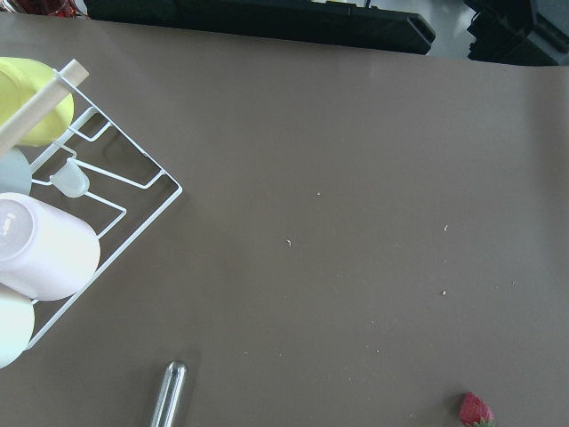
Q: What's the distance from my viewpoint to pixel (395,69)?
A: Approx. 481 mm
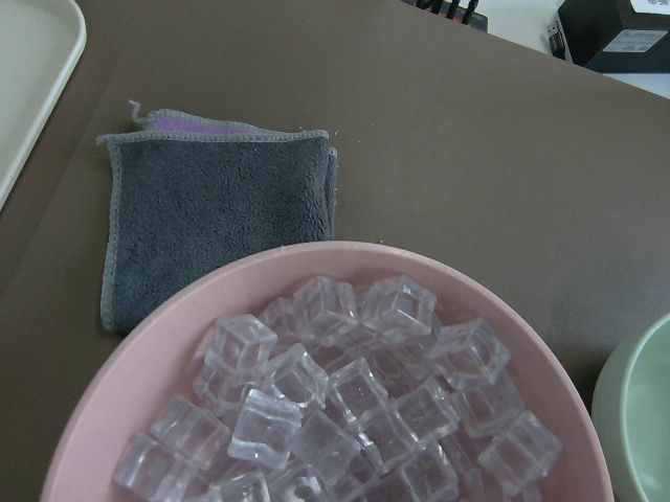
Q: What's the distance from my viewpoint to pixel (262,47)?
A: Approx. 325 mm
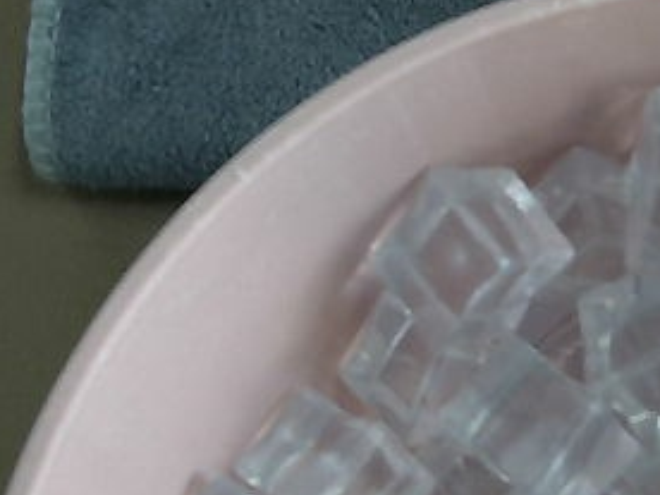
Q: What's the distance from my viewpoint to pixel (49,350)?
A: Approx. 241 mm
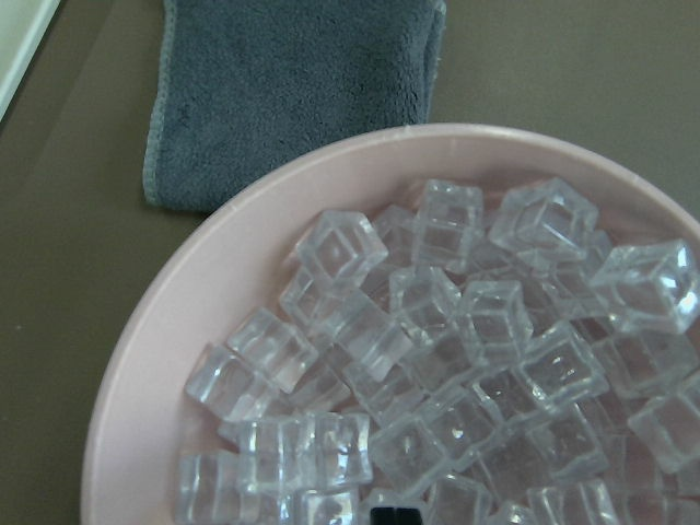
Q: What's the distance from my viewpoint to pixel (321,232)?
A: Approx. 184 mm
